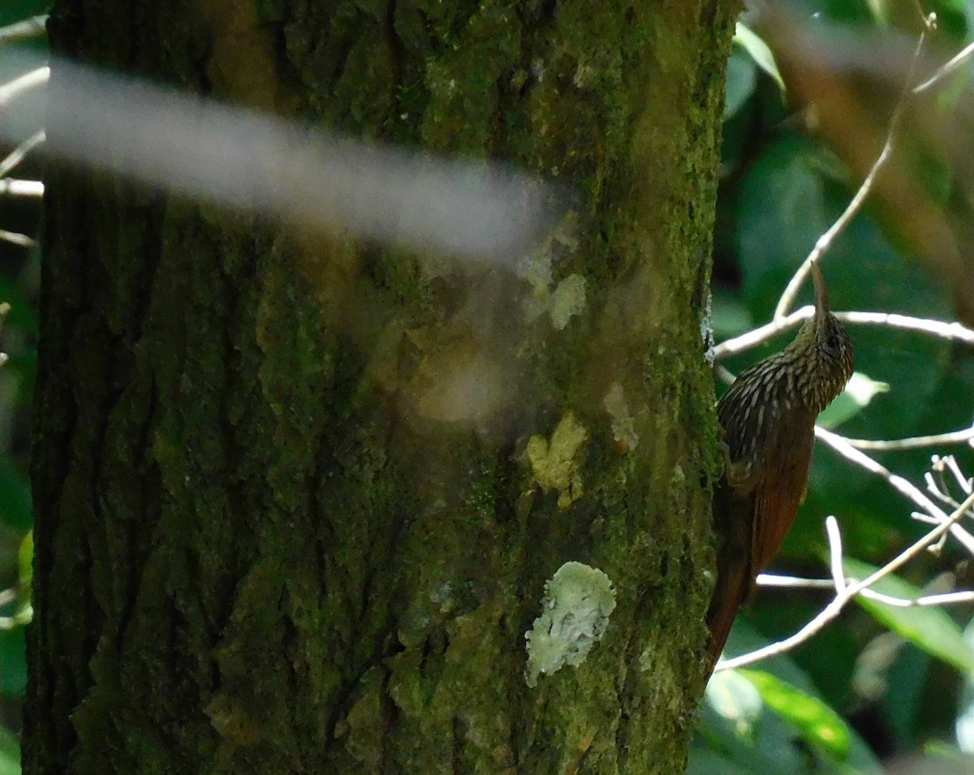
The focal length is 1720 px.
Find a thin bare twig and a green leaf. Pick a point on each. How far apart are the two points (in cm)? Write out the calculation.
Thin bare twig: at (859, 195), depth ≈ 98.8 cm
Green leaf: at (803, 714), depth ≈ 99.1 cm
Gap across the image ≈ 30.0 cm
Depth gap = 99.1 − 98.8 = 0.3 cm
Straight-line distance = √(gap across the image² + depth gap²) = √(30.0² + 0.3²) = 30.0 cm
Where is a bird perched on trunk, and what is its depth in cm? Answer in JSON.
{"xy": [771, 453], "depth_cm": 96.7}
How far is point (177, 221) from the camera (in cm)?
64.4
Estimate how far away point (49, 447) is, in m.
0.675
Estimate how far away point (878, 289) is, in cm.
120.8
